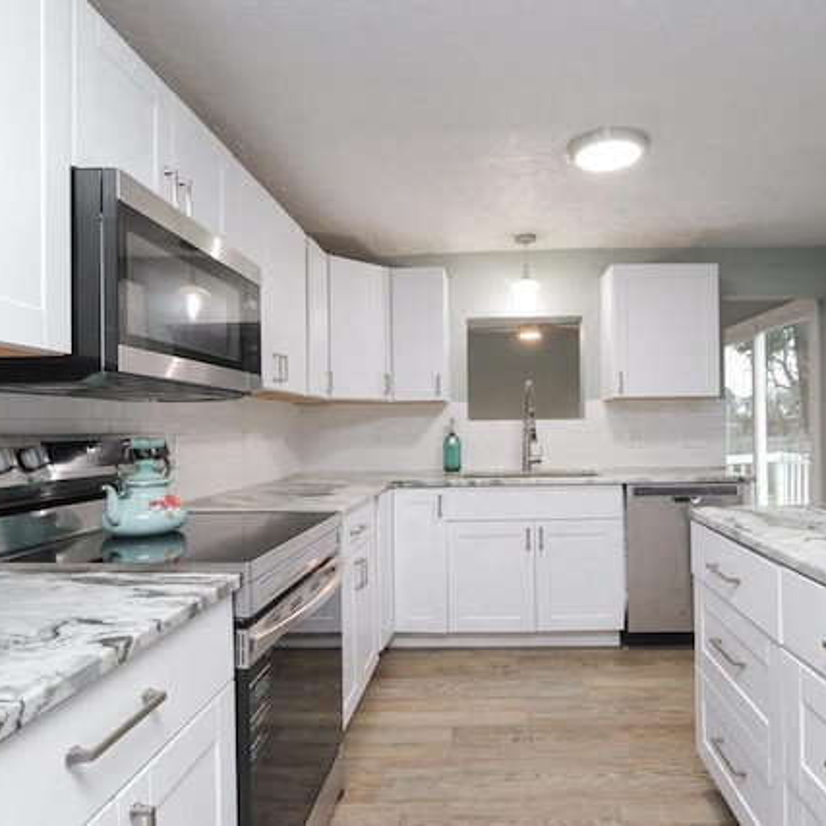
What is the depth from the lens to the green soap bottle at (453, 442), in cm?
357.2
